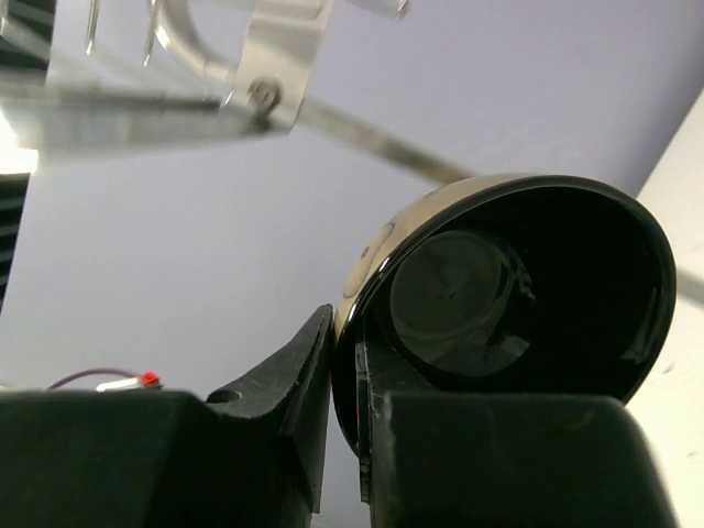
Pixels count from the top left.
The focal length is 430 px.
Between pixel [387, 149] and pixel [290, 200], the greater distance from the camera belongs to pixel [290, 200].
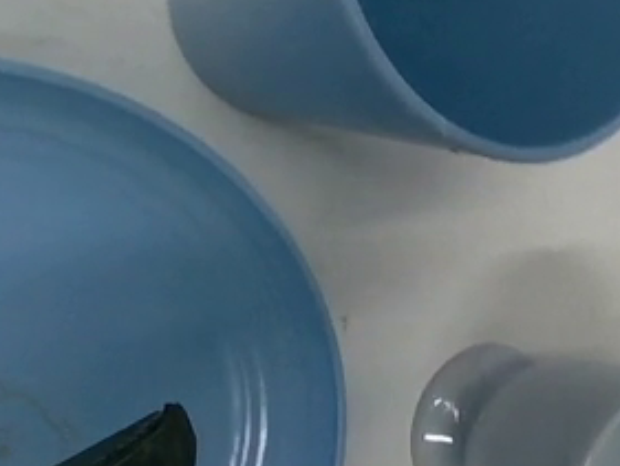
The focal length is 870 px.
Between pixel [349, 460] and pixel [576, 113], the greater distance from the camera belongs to pixel [349, 460].
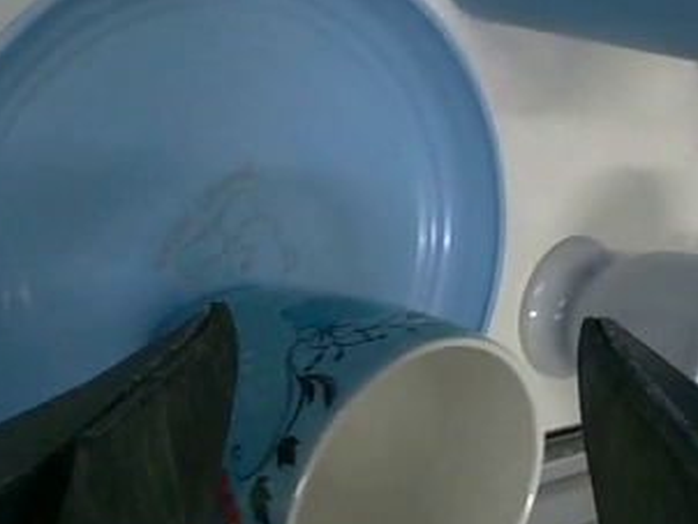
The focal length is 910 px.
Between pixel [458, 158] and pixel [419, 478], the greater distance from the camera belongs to pixel [458, 158].
